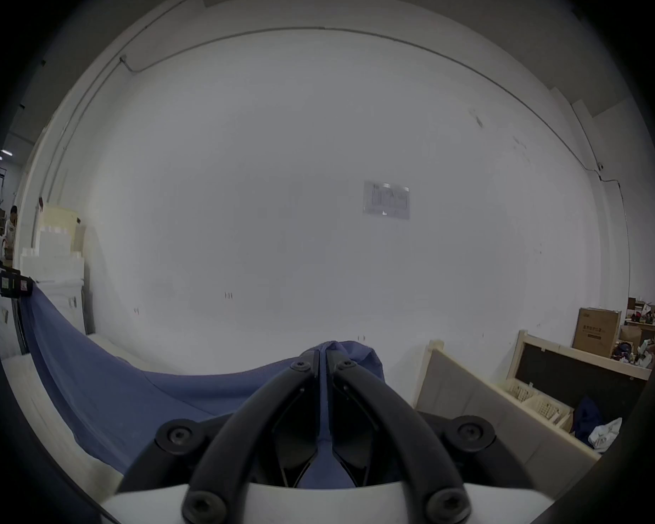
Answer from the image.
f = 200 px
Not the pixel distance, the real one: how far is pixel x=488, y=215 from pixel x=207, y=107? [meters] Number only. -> 1.786
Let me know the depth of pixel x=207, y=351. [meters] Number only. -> 0.800
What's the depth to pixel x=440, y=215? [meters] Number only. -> 0.876
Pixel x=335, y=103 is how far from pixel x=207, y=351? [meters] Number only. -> 1.440
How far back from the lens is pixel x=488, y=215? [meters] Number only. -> 0.886
